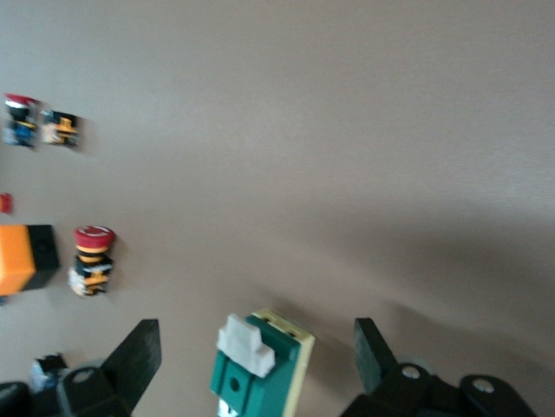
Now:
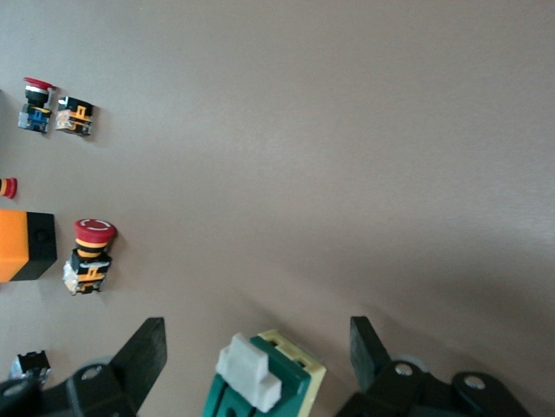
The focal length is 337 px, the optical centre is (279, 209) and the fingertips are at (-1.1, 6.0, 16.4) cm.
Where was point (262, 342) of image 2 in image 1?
[256, 320]
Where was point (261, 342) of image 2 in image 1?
[256, 320]
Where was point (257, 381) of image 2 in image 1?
[252, 352]
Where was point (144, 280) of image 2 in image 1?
[146, 277]
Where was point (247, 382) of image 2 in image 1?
[244, 353]
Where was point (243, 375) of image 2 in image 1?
[240, 348]
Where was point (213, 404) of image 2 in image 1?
[218, 376]
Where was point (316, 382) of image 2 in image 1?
[306, 349]
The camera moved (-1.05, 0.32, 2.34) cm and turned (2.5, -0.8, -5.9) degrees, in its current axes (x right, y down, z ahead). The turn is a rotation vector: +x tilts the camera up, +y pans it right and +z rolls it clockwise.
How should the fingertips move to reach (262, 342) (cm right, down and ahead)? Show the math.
In image 1: (256, 320)
Lens distortion: small
Without the rotation = (256, 320) rotated by (-2.5, 0.8, 5.9) degrees = (248, 334)
Parallax in x = 248 - 262 = -14 px
Pixels from centre = 248 - 279 = -31 px
Depth = (focal length * move right - pixels from centre * move ahead) / parallax = (337 * (-1.05) - (-31) * 2.34) / (-14) = (-353.85 - (-72.54)) / (-14) = -281.31 / (-14) = 20.1 cm
Right of the camera = (x - centre x) * depth / focal length = (262 - 279) * 20.1 / 337 = -1.0 cm
Down from the camera = (y - centre y) * depth / focal length = (342 - 209) * 20.1 / 337 = 7.9 cm
From the fingertips = (right, down, depth) - fingertips = (-1.0, 7.9, 20.1) - (-1.1, 6.0, 16.4) = (0.1, 1.9, 3.7) cm
Would the fingertips close on that exact spot? no
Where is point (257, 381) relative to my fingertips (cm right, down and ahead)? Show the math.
In image 1: (252, 352)
Lens distortion: small
Without the rotation = (252, 352) rotated by (-2.5, 0.8, 5.9) degrees = (241, 366)
Parallax in x = 241 - 257 = -16 px
Pixels from centre = 241 - 279 = -38 px
Depth = (focal length * move right - pixels from centre * move ahead) / parallax = (337 * (-1.05) - (-38) * 2.34) / (-16) = (-353.85 - (-88.92)) / (-16) = -264.93 / (-16) = 16.6 cm
Right of the camera = (x - centre x) * depth / focal length = (257 - 279) * 16.6 / 337 = -1.1 cm
Down from the camera = (y - centre y) * depth / focal length = (381 - 209) * 16.6 / 337 = 8.5 cm
From the fingertips = (right, down, depth) - fingertips = (-1.1, 8.5, 16.6) - (-1.1, 6.0, 16.4) = (0.0, 2.5, 0.2) cm
Would the fingertips close on that exact spot? no
